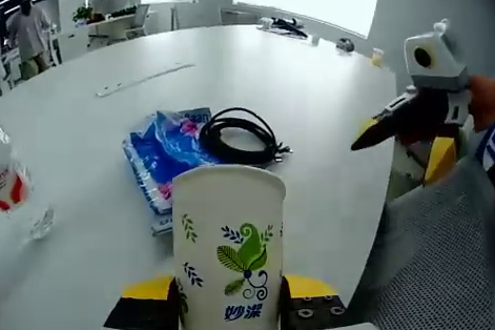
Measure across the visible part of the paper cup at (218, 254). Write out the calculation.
Physical span ≈ 5.0 cm
Endpoints: (174, 254), (282, 254)
Span in pixels = 282 − 174 = 108 px
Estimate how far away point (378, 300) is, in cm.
17.5
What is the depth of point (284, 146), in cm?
33.3
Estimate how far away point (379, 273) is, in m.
0.20
